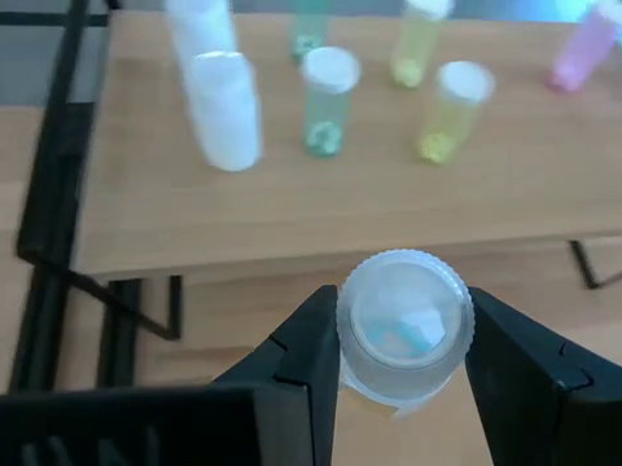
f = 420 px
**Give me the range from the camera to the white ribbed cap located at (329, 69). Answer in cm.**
20.9 centimeters

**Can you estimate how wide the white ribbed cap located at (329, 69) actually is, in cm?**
2.9 centimeters

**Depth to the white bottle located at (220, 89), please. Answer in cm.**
19.4 centimeters

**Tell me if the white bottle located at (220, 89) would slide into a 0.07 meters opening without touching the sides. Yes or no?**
Yes

